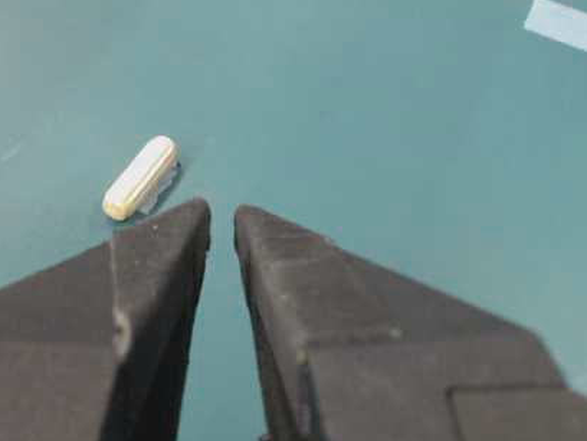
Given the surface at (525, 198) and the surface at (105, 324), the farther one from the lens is the surface at (525, 198).
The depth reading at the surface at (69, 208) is 222 millimeters.
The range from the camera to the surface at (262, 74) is 261 millimeters.
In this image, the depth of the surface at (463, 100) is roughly 274 millimeters.
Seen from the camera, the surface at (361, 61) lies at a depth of 273 millimeters.
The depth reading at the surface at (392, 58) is 277 millimeters.
